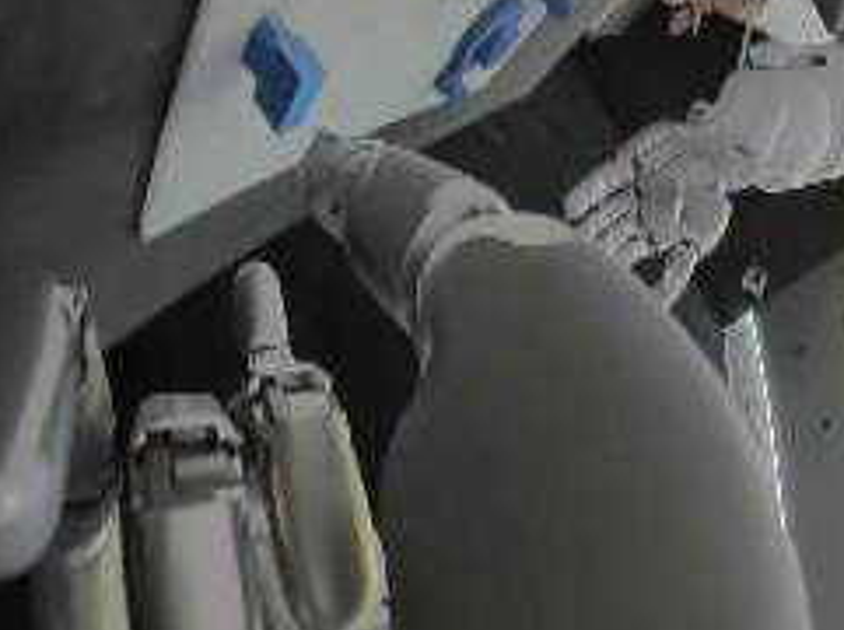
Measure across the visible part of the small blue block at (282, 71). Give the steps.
Real span ≈ 2.1 cm
Edges: (254, 86), (317, 54)
Span in pixels = sqrt((317 - 254)^2 + (86 - 54)^2) = 71 px
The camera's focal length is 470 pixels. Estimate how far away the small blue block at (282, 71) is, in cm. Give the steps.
Depth = focal length * real span / span in pixels = 470 * 2.1 / 71 = 13.9 cm
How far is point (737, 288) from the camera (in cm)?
263.7
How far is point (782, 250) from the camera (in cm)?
242.2
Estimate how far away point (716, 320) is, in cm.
265.8
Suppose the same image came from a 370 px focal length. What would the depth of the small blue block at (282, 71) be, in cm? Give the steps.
Depth = focal length * real span / span in pixels = 370 * 2.1 / 71 = 10.9 cm
